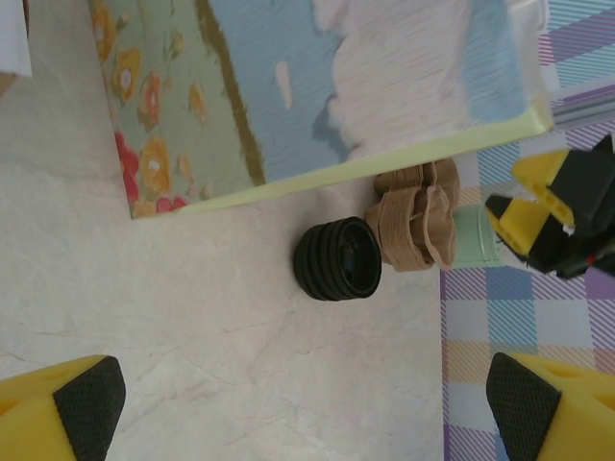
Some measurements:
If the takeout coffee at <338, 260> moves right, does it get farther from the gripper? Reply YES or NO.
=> YES.
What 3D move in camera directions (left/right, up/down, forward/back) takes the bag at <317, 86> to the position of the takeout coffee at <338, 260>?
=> 0.031 meters to the right / 0.093 meters down / 0.225 meters forward.
